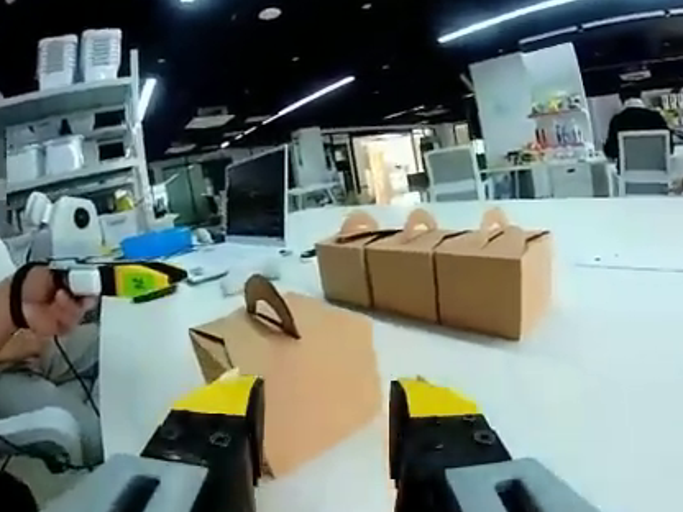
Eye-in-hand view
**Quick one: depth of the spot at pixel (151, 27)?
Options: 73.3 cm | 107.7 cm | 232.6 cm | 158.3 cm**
232.6 cm

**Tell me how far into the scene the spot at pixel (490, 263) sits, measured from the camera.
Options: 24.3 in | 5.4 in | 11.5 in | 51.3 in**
11.5 in

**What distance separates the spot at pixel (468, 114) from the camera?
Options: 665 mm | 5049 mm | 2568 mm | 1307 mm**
5049 mm

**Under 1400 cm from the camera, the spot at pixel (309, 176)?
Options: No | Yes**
Yes

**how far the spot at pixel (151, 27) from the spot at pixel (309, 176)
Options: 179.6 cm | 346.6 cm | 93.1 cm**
346.6 cm

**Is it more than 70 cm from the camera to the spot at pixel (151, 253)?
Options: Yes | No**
Yes

